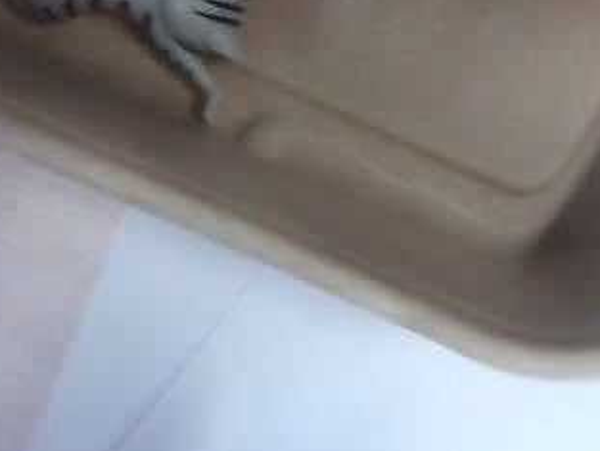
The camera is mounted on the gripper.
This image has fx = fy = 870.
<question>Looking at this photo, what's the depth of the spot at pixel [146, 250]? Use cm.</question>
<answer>19 centimetres</answer>
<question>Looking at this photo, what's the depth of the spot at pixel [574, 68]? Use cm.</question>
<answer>18 centimetres</answer>
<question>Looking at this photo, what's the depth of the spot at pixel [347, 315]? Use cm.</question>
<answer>19 centimetres</answer>
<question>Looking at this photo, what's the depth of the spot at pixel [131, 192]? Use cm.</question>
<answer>14 centimetres</answer>
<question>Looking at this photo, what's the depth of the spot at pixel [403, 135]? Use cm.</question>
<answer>19 centimetres</answer>
